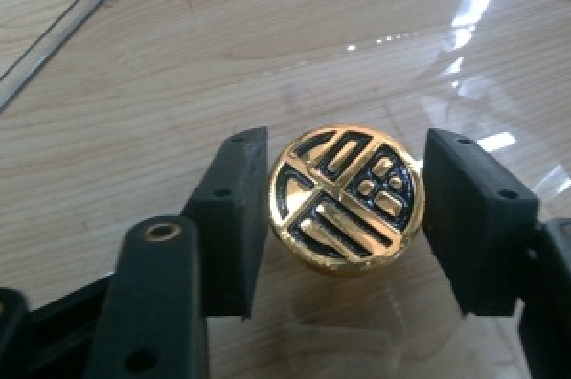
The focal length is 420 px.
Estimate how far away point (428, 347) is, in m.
0.10
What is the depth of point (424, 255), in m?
0.11
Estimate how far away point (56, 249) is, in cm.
11.5
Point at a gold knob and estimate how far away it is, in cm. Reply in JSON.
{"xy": [345, 200], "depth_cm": 8.3}
